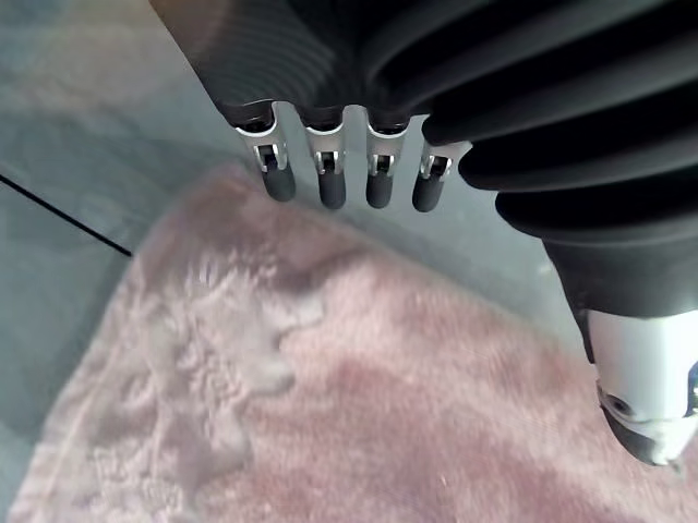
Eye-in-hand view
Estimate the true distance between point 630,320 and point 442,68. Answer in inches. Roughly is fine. About 3 in apart.
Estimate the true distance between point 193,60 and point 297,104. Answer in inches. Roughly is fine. About 1 in apart.
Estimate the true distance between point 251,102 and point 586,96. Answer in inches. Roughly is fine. About 3 in apart.
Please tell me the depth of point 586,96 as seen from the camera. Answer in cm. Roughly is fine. Maybe 5 cm.
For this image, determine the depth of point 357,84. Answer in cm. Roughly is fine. Maybe 7 cm.
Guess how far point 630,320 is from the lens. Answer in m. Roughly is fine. Roughly 0.08 m.
